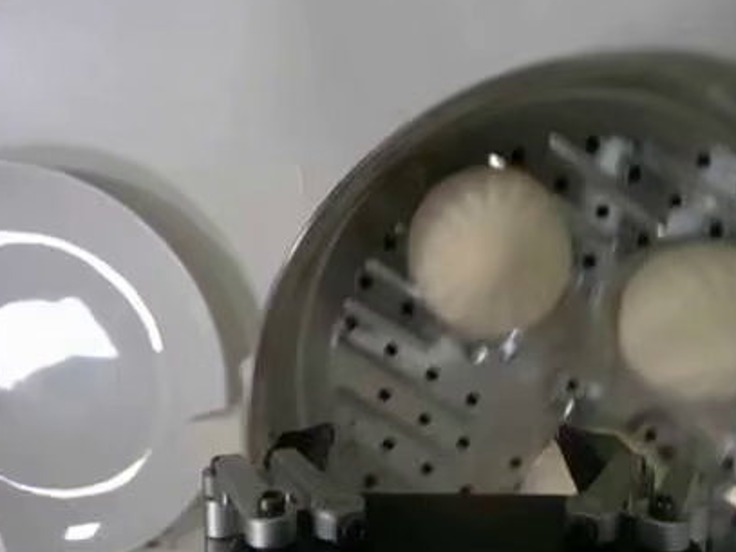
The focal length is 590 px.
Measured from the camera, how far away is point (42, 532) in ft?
1.640

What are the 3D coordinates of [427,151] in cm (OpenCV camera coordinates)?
(2.9, -5.9, 28.2)

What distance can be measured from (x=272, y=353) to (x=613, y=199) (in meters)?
0.176

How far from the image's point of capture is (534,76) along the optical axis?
0.207 m

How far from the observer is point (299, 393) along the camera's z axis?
298mm

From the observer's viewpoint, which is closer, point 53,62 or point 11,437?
point 53,62

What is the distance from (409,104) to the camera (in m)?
0.420

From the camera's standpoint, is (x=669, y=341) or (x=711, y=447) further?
(x=711, y=447)

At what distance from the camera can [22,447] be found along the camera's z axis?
498 mm

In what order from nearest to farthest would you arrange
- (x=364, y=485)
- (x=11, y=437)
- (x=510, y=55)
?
1. (x=364, y=485)
2. (x=510, y=55)
3. (x=11, y=437)

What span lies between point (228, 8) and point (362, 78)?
10.3cm

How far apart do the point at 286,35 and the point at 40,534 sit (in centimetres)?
44.1

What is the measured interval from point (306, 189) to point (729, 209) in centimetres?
27.6

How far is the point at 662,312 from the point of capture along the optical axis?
0.831ft

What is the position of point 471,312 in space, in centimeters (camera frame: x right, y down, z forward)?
(4.5, 1.6, 25.2)

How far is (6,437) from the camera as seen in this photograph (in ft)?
1.633

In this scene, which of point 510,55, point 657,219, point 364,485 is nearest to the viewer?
point 657,219

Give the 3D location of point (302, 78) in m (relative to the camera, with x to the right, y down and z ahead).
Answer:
(-0.045, -0.138, 0.426)

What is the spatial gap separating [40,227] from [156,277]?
3.76 inches

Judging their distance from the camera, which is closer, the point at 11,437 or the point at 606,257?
the point at 606,257

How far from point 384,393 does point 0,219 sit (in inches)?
13.13

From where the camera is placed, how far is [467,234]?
24.7cm

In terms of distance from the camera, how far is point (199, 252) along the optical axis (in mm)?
456
